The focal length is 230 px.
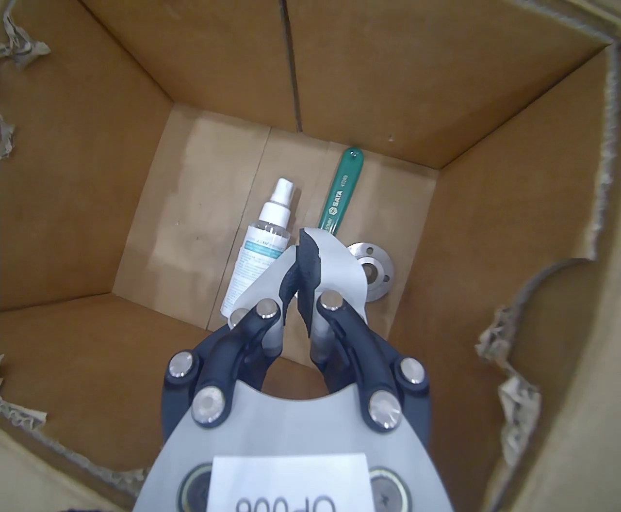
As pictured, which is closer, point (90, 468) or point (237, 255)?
point (90, 468)

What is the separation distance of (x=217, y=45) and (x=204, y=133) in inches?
4.08

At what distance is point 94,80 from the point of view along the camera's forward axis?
172mm

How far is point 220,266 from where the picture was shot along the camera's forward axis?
0.794 ft

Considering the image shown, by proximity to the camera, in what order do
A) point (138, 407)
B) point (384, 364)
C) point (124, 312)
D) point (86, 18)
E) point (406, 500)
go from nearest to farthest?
point (406, 500), point (384, 364), point (138, 407), point (86, 18), point (124, 312)

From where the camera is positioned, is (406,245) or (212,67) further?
(406,245)

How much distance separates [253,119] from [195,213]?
11.5cm

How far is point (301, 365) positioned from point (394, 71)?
0.25 meters

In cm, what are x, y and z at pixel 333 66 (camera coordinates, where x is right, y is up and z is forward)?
(2.3, 11.9, 14.4)

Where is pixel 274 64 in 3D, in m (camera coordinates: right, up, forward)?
(-0.016, 0.131, 0.158)

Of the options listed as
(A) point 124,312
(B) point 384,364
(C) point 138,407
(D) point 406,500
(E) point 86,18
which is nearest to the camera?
(D) point 406,500

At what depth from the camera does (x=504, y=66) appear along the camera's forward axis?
10.3 centimetres

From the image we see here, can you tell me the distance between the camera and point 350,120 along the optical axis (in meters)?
0.19

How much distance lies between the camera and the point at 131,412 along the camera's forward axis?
0.384 ft

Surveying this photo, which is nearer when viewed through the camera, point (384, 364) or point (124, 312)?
point (384, 364)

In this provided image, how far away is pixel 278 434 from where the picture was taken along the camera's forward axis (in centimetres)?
5.4

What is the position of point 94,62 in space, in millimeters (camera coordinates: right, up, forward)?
(-158, 147, 167)

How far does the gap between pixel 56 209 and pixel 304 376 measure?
0.25 m

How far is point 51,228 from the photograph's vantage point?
0.18m

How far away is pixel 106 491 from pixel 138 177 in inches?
10.26

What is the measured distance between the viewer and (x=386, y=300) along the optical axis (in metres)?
0.23

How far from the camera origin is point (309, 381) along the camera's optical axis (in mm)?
210

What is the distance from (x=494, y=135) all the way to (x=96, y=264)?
36.4cm
